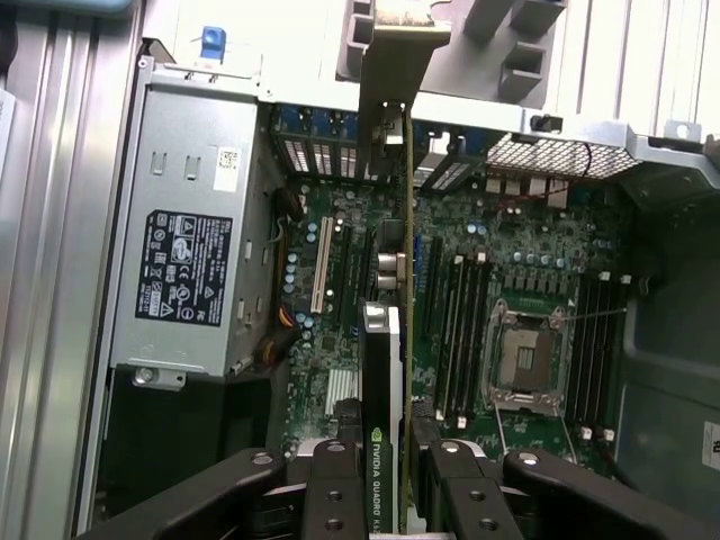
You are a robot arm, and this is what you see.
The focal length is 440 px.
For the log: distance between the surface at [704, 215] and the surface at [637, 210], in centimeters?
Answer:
8.7cm.
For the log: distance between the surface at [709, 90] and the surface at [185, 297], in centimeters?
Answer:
53.6cm.
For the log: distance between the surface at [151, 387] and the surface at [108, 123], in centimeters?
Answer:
29.6cm.
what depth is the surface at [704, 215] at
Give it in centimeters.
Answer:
32.9cm.
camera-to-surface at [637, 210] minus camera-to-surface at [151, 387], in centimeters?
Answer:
15.8cm.
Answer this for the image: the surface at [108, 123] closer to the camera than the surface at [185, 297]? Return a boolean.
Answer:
False
